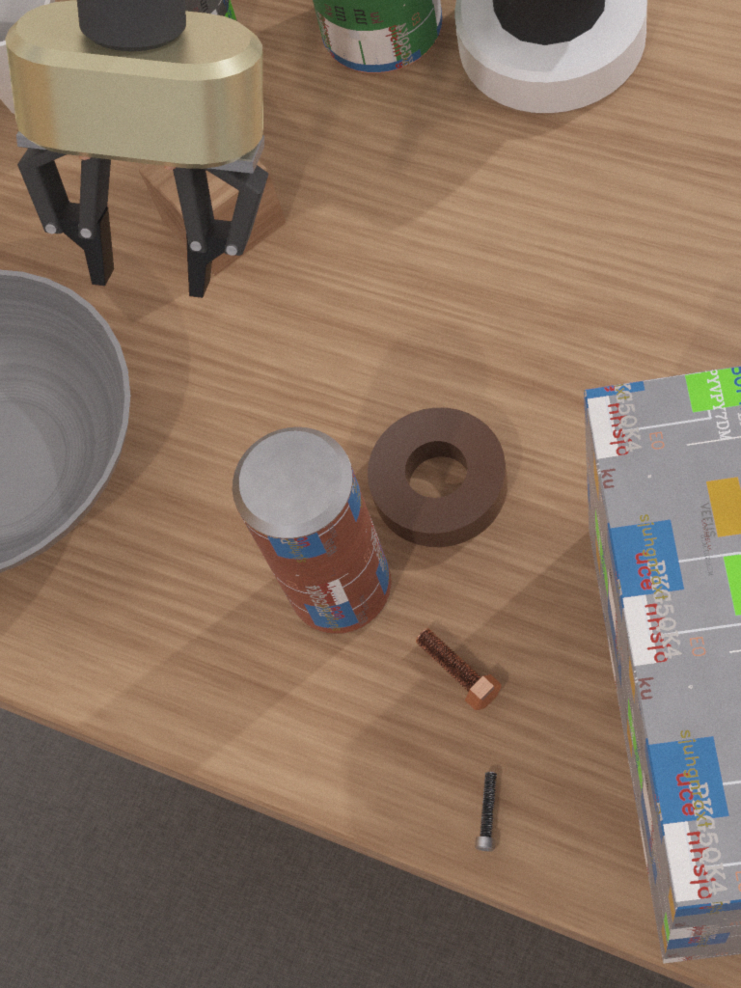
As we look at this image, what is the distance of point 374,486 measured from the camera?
30.12 inches

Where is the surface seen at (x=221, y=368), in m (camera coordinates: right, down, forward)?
(-0.083, -0.070, 0.830)

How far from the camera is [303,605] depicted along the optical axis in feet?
2.363

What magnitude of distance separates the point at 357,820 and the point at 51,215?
31.4 centimetres

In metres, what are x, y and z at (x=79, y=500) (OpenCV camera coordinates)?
(-0.154, 0.003, 0.791)

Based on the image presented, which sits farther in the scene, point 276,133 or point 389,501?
point 276,133

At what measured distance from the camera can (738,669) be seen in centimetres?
56.3

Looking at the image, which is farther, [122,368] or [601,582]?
[122,368]

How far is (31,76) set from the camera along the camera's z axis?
1.837 ft

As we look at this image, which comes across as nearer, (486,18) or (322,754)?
(322,754)

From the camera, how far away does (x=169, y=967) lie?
1.555m

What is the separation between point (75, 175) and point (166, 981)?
952 mm

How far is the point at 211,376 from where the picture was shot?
32.61 inches

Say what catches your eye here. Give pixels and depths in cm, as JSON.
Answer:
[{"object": "bolt", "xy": [460, 671], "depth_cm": 72.6}]

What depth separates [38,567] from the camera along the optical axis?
79.6 cm

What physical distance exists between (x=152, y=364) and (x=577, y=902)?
371 millimetres

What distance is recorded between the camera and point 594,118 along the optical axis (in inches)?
33.94

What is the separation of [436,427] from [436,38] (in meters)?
0.268
